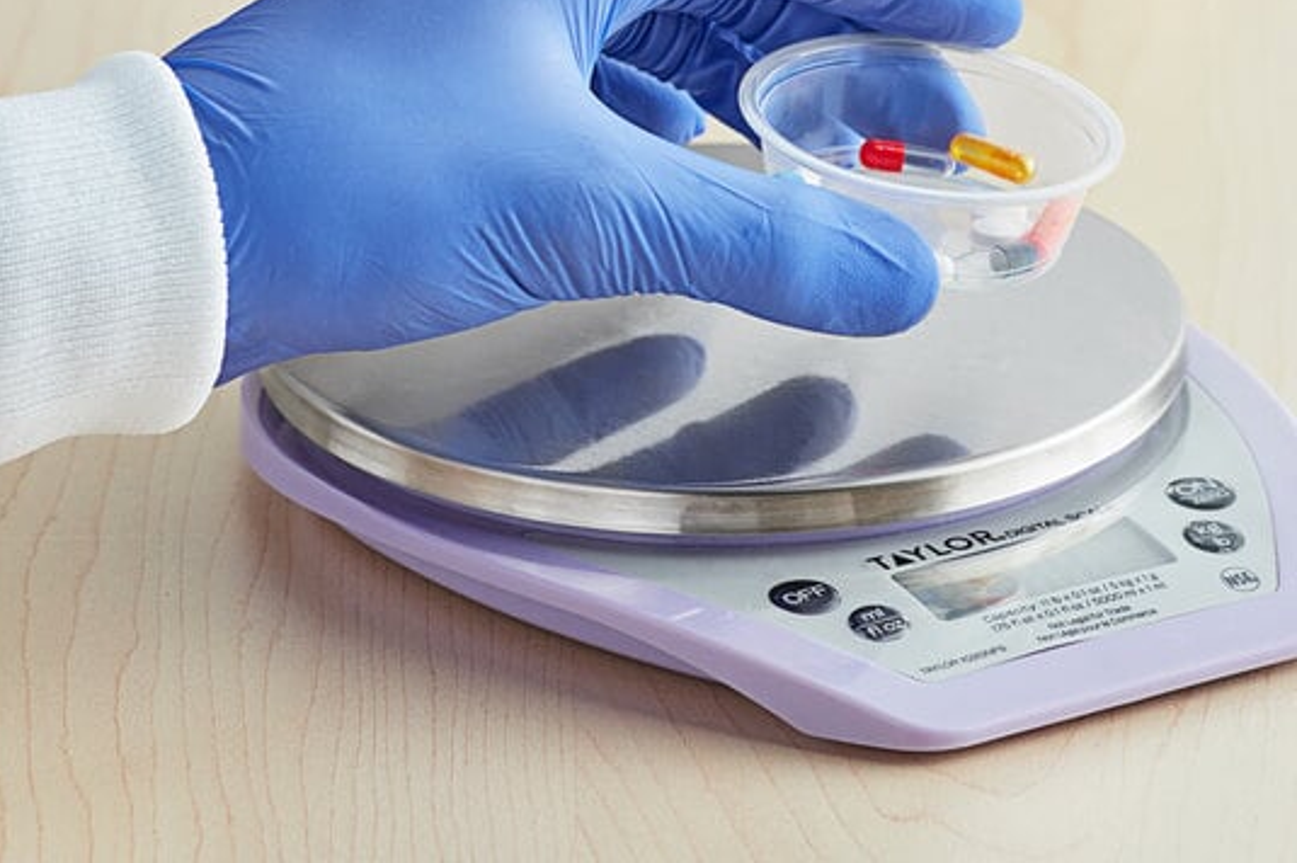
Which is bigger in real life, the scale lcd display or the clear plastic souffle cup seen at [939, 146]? the clear plastic souffle cup
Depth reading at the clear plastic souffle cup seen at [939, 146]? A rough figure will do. 74 cm
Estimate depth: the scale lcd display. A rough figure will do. 67 cm
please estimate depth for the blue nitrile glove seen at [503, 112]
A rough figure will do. 67 cm
